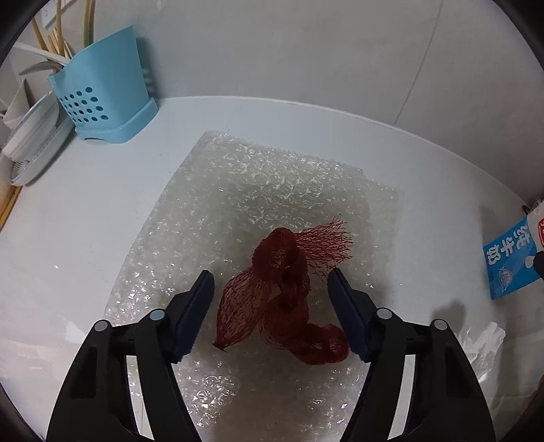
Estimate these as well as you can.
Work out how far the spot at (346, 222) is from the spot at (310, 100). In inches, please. 6.3 inches.
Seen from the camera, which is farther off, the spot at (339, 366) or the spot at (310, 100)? The spot at (310, 100).
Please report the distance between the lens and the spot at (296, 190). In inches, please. 6.3 inches.
